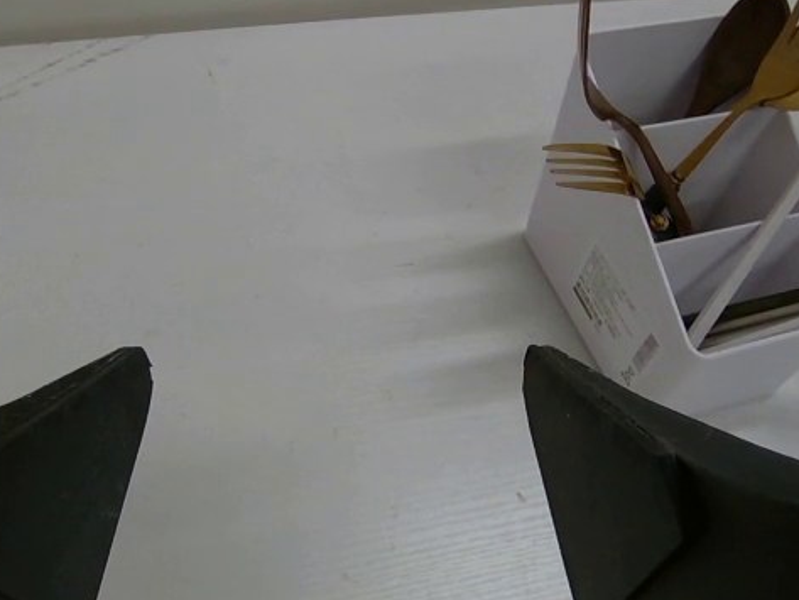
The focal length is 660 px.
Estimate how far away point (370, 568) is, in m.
0.289
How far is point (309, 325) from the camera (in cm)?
36.6
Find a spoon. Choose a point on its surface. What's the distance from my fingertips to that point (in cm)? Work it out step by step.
Where the fingertips would meet: pixel (331, 360), depth ~ 14.9 cm
Spoon: pixel (737, 46), depth ~ 31.8 cm
Forward = object depth - fingertip depth = 31.8 - 14.9 = 16.9 cm
Right of the fingertips ~ 19.1 cm
Down from the fingertips ~ -13.4 cm
Distance = sqrt(forward**2 + right**2 + down**2) = sqrt(16.9**2 + 19.1**2 + (-13.4)**2) = 28.8 cm
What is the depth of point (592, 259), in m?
0.335
